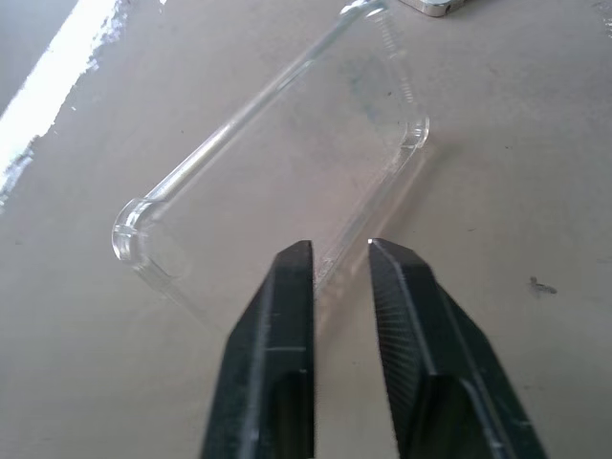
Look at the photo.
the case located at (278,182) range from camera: 16cm.
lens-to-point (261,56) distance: 21cm.
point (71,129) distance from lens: 20cm.
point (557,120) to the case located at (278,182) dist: 13cm.
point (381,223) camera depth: 15cm.
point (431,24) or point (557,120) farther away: Point (431,24).
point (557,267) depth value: 13cm.
